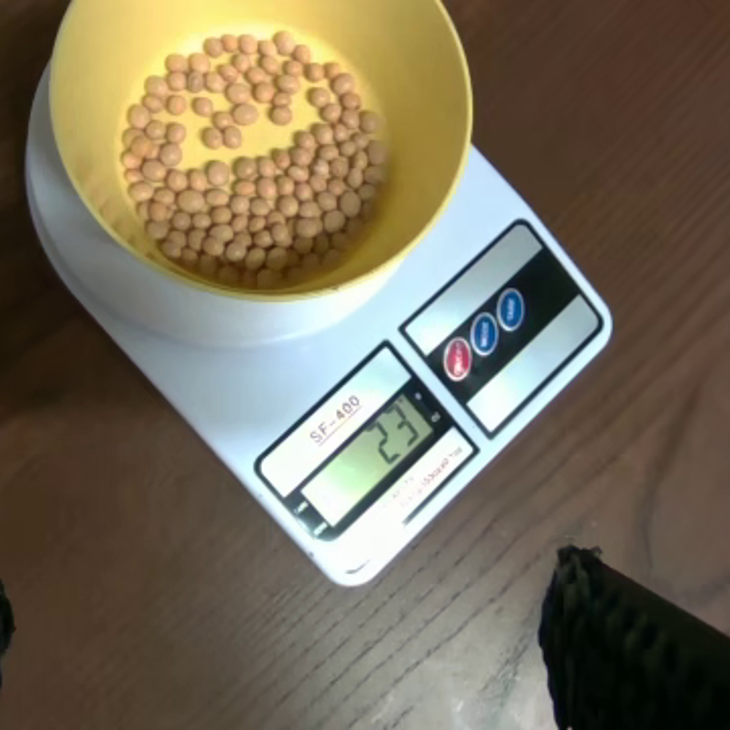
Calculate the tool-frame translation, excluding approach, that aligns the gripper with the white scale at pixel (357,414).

0.029 meters to the right / 0.050 meters down

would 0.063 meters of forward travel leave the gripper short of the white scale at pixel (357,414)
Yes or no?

yes

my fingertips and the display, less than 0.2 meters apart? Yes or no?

yes

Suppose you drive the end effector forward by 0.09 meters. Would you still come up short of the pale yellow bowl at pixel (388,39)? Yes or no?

yes

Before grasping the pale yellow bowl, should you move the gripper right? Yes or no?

yes

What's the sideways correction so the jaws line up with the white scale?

0.029 meters to the right

